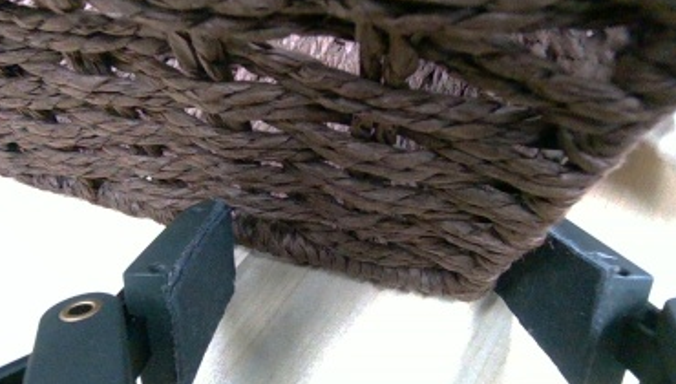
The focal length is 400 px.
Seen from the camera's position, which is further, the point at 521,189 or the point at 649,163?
the point at 649,163

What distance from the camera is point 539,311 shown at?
0.073 metres

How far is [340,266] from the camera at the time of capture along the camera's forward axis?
10.6cm

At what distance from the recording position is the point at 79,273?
0.108 metres

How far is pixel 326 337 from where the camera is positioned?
100 millimetres

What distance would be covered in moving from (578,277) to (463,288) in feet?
0.120

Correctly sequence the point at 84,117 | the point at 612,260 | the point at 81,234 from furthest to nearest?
the point at 81,234, the point at 84,117, the point at 612,260

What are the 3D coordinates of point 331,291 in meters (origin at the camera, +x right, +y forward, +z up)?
(-0.002, 0.106, -0.027)

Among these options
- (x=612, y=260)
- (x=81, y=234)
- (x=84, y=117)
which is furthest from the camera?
(x=81, y=234)

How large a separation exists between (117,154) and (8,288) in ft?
0.167

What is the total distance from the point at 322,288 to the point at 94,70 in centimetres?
7.3

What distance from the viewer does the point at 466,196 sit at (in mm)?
75

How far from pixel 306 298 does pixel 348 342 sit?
0.62 inches

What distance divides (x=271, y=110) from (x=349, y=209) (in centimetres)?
3.0

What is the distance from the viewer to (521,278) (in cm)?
7.9

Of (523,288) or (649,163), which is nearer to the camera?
(523,288)

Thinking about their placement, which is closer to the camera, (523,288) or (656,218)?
(523,288)

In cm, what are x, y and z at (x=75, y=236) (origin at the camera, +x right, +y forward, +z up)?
(-7.7, 11.4, -1.3)

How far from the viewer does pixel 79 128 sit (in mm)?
95

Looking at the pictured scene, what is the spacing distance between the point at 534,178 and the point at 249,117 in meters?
0.052

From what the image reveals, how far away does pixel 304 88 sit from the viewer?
0.068 m

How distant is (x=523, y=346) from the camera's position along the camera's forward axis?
3.89 inches

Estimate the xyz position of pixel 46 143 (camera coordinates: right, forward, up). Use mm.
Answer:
(-77, 102, 13)
